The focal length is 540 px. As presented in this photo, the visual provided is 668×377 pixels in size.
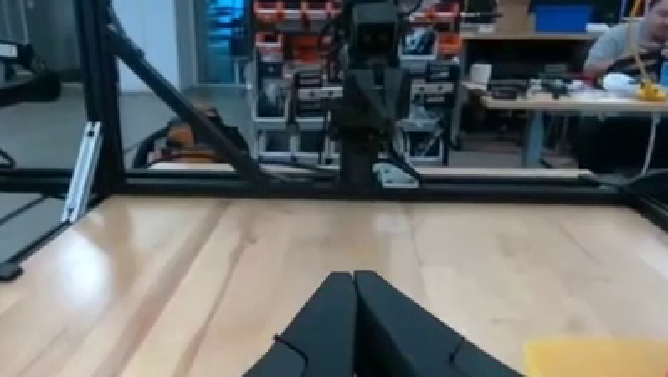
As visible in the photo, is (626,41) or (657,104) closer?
(657,104)

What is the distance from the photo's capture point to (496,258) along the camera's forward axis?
0.582 meters

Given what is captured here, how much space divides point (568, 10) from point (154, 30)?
306.5 cm

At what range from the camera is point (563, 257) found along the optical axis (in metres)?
0.587

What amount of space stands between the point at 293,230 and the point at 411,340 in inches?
22.38

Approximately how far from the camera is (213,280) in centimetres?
51.4

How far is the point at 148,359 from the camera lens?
0.395 metres

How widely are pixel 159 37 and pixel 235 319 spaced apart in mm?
4344

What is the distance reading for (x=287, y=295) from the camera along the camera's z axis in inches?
19.46

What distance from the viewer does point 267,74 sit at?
2243 millimetres

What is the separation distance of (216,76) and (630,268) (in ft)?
13.913

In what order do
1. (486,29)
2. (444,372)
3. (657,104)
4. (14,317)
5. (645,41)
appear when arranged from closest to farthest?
1. (444,372)
2. (14,317)
3. (657,104)
4. (645,41)
5. (486,29)

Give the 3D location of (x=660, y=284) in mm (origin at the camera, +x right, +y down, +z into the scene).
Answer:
(309, 91, 535)

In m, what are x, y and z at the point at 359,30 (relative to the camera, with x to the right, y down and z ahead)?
(0.026, -0.168, 0.589)

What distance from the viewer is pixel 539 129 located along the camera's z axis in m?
2.355

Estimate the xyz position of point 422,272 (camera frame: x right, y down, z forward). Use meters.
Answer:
(0.087, 0.084, 0.547)

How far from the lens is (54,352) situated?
39.7cm

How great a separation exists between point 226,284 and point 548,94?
2.001m

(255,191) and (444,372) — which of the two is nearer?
(444,372)

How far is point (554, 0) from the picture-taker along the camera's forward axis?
3782mm

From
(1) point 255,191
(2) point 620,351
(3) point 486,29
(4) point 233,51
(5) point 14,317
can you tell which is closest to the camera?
(2) point 620,351

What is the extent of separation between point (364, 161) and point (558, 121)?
205.7 cm
